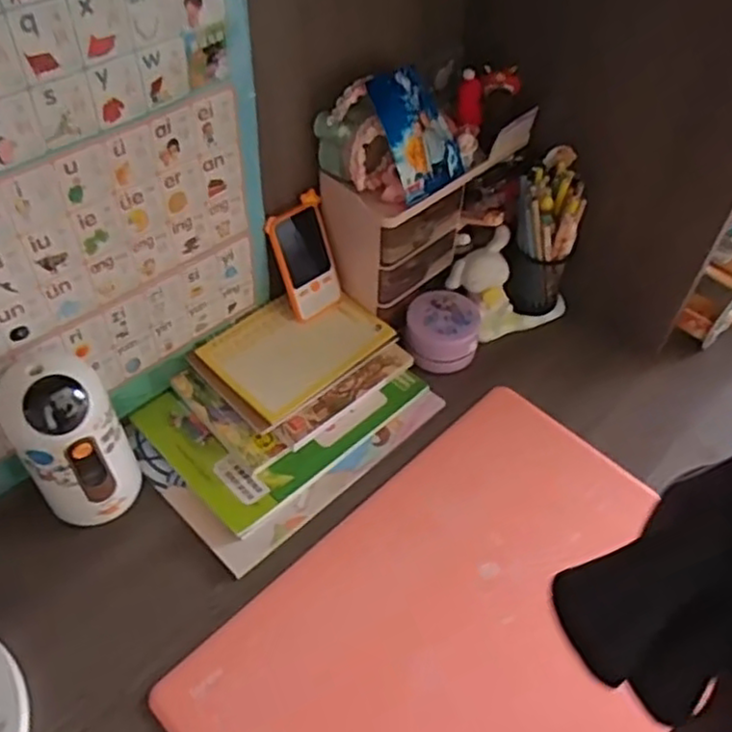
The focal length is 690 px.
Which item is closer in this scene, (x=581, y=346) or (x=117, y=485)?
(x=117, y=485)

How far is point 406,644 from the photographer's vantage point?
0.590m

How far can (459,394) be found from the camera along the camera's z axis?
2.478 ft

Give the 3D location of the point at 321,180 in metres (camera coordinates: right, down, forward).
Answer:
(-0.046, -0.189, 0.705)

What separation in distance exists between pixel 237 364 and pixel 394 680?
0.339 m

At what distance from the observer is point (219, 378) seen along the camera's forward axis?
0.697 metres

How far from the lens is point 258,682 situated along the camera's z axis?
564mm

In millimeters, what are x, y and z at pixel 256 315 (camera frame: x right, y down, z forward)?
(-118, -55, 746)

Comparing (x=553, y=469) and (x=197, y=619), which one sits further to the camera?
(x=553, y=469)

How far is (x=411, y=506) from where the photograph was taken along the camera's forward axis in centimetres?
67.1

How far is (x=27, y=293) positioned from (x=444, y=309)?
415 millimetres

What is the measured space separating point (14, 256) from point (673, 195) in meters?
0.580

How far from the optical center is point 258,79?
1.922 feet

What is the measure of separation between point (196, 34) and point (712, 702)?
1.729ft

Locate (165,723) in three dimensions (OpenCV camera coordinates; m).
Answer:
(-0.155, 0.277, 0.534)

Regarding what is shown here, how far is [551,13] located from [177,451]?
1.819 ft

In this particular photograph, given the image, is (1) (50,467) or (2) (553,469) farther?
(2) (553,469)

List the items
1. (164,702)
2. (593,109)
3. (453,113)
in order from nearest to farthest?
1. (164,702)
2. (593,109)
3. (453,113)

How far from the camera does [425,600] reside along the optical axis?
0.614m

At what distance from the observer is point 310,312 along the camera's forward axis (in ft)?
2.444

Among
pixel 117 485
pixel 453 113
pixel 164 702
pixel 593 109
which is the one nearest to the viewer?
pixel 164 702

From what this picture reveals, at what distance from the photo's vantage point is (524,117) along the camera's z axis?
751mm

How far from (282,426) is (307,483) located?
0.061m
